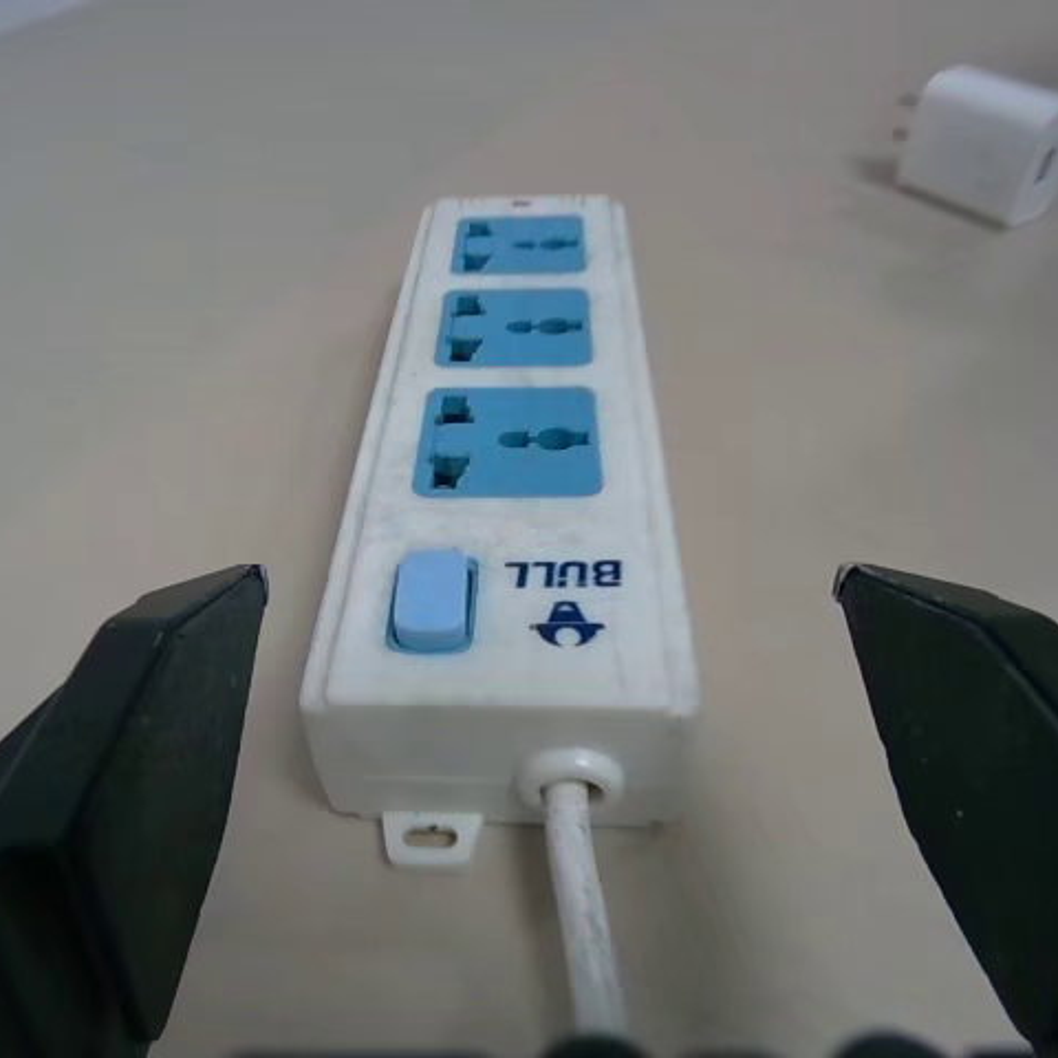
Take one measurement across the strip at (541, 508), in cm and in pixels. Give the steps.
Physical size ≈ 5.5 cm
Edges: (346, 503), (672, 513)
Size in pixels = sqrt((672 - 346)^2 + (513 - 503)^2) = 326 px
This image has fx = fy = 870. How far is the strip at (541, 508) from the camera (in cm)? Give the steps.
Distance = focal length * physical size / size in pixels = 870 * 5.5 / 326 = 14.7 cm
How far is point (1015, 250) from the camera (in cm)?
27.5
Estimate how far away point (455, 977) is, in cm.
12.9
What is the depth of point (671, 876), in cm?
13.6
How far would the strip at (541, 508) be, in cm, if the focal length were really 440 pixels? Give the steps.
Distance = focal length * physical size / size in pixels = 440 * 5.5 / 326 = 7.4 cm
